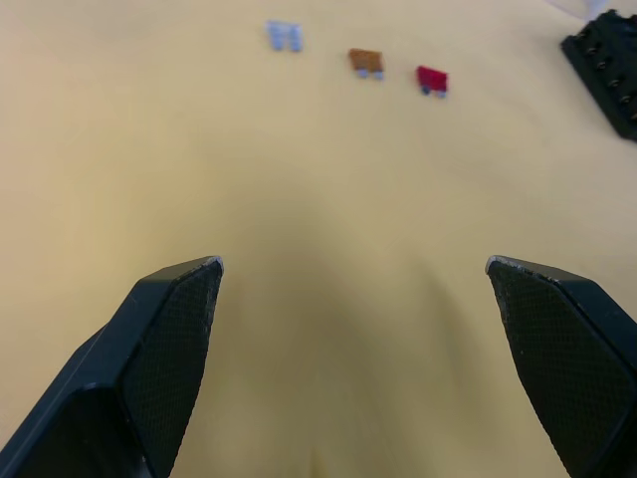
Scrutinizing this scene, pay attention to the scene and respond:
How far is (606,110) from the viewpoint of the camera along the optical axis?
25.5 centimetres

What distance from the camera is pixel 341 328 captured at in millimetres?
130

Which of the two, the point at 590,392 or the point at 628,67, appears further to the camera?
the point at 628,67

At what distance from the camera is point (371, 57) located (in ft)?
0.732

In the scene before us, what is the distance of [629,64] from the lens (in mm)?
247

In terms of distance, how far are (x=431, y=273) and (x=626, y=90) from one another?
0.210 m

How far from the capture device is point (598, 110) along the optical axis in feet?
0.860

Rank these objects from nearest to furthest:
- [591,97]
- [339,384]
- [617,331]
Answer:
[617,331]
[339,384]
[591,97]

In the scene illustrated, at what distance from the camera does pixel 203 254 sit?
0.424 ft

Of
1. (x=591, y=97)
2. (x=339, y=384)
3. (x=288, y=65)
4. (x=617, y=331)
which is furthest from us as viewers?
(x=591, y=97)

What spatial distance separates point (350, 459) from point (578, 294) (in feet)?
0.245

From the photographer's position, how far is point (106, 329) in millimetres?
63

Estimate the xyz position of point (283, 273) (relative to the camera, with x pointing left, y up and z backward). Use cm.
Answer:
(1.2, -1.3, -13.6)

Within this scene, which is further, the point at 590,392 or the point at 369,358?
the point at 369,358

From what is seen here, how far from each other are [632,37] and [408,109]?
18.4 centimetres

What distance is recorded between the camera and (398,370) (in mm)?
124

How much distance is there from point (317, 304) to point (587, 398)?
83 mm

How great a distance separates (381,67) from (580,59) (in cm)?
16.1

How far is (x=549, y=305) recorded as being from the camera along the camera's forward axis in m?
0.075

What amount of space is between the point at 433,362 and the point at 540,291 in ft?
0.186

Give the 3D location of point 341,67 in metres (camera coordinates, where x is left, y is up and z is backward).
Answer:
(-0.014, 0.092, -0.213)

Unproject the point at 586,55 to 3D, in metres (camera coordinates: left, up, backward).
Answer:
(-0.190, 0.127, -0.269)

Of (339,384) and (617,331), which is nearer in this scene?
(617,331)
